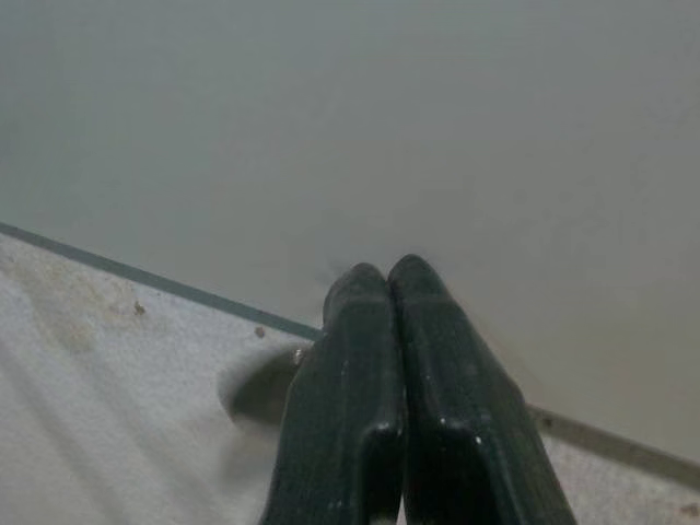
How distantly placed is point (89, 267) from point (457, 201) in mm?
138

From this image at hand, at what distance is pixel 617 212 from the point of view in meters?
0.086

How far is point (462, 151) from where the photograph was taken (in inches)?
3.62

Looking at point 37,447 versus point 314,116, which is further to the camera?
point 37,447

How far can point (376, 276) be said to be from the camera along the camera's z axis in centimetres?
8.8

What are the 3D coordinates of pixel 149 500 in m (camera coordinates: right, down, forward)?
(-0.096, 0.118, 0.215)

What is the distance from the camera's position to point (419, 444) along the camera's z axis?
6.1 cm

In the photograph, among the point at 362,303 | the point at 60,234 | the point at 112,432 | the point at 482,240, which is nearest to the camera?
the point at 362,303

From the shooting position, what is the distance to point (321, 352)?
0.218ft

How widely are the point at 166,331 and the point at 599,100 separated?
0.144 meters

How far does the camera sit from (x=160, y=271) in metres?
0.148

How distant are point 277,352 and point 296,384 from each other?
3.11 inches

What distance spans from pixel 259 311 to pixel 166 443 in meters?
0.094

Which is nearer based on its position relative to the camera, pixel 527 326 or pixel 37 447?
pixel 527 326

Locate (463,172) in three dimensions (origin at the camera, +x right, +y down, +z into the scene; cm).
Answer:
(2.4, -1.8, 9.3)

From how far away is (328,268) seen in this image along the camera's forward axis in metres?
0.119

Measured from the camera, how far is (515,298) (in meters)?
0.099

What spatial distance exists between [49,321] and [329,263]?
144 millimetres

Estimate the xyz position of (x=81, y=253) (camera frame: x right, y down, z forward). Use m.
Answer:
(-0.098, -0.001, 0.163)

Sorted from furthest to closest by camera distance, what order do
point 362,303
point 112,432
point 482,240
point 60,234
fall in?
point 112,432 → point 60,234 → point 482,240 → point 362,303

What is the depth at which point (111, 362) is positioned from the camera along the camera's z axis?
0.599 ft

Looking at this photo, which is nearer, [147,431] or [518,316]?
[518,316]

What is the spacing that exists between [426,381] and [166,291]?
0.112 metres
